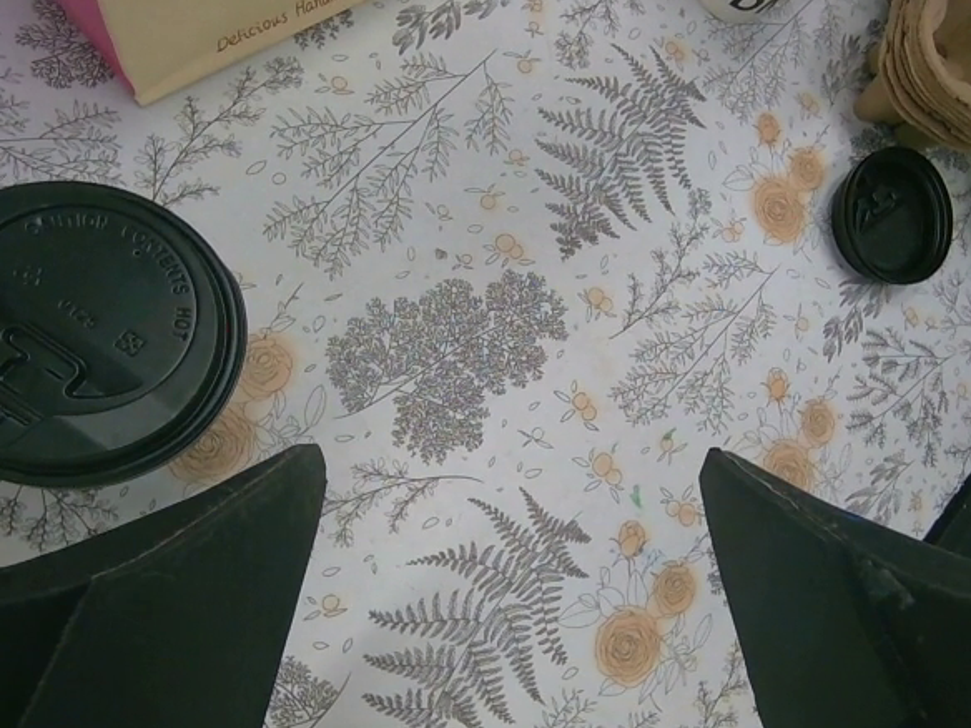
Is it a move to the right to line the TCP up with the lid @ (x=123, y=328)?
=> no
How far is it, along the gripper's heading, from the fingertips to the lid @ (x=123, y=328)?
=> approx. 4.8 cm
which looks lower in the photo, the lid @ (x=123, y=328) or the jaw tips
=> the jaw tips
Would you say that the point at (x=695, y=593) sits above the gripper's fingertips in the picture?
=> no
